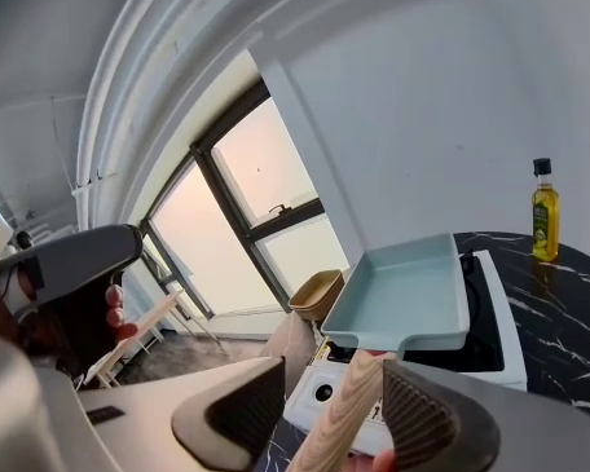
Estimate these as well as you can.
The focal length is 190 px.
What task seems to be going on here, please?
Handling a pan at a stove
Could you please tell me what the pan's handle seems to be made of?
The pan's handle seems to be made of wood.
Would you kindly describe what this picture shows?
A gripper holds the wooden handle of a pale blue rectangular pan over a portable stove on a dark marbled table, with a bottle of yellow oil nearby and windows in the background.
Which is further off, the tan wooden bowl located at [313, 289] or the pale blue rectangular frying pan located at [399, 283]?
The tan wooden bowl
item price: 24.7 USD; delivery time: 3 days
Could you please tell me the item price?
24.7 USD
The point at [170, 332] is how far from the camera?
~3730mm
